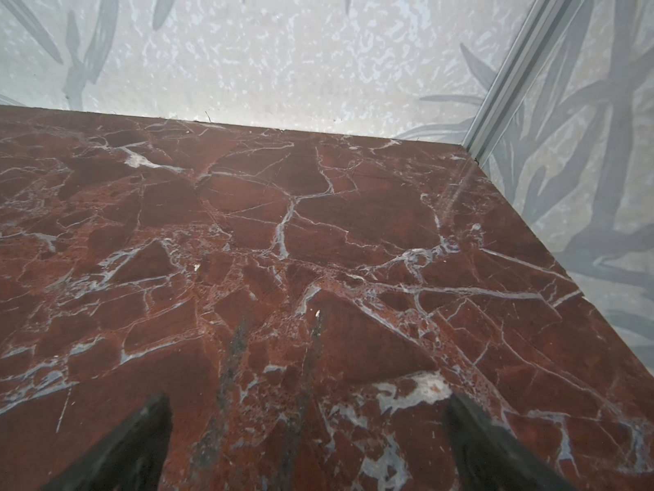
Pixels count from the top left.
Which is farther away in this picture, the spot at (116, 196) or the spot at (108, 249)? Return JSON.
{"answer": "spot at (116, 196)"}
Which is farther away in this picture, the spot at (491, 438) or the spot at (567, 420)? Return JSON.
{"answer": "spot at (567, 420)"}
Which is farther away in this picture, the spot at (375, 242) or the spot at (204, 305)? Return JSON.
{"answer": "spot at (375, 242)"}
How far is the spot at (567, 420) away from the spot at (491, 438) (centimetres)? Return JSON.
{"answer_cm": 16.9}
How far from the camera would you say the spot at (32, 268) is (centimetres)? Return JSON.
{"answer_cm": 18.6}
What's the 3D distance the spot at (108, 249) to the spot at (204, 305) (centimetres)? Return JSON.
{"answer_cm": 9.7}
